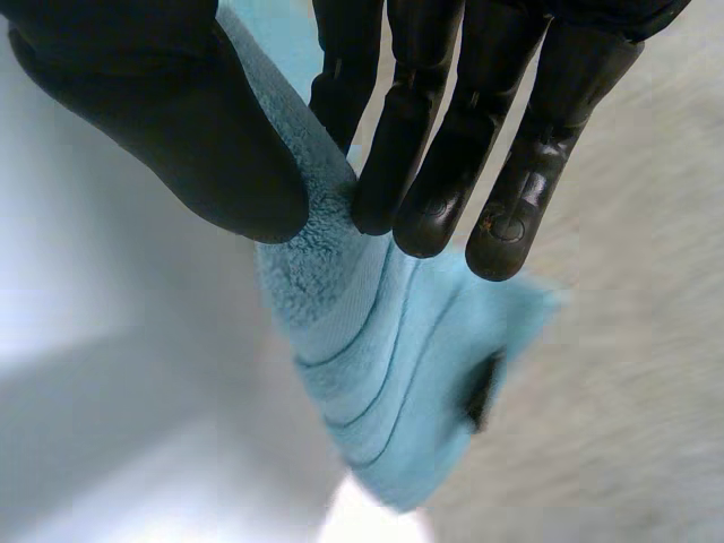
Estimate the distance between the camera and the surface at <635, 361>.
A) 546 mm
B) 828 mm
A

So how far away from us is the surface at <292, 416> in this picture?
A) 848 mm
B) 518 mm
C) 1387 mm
B

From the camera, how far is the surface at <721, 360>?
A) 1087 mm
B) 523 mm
B

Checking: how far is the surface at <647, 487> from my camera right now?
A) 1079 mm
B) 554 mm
B

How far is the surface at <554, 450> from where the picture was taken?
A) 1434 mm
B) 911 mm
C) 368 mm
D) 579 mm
D

